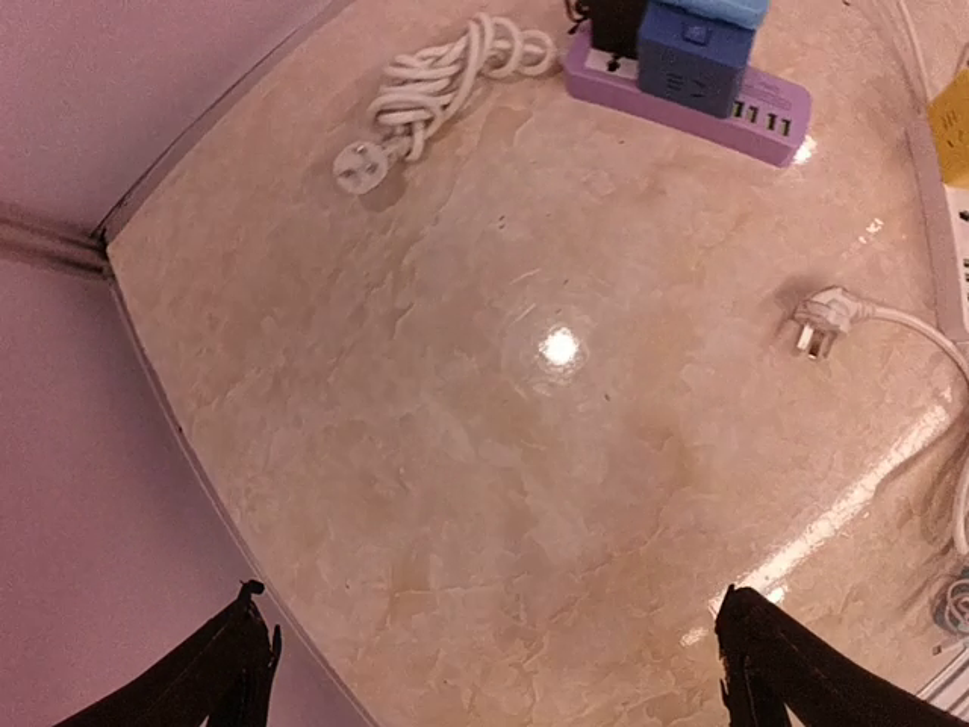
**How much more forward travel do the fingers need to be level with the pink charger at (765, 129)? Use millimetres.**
240

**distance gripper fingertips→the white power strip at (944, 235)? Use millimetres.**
384

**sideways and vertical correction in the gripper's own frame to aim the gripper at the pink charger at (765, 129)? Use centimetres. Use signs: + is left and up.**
-16.7, 9.5

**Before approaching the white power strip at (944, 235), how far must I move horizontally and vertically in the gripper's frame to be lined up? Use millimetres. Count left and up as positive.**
-315, 50

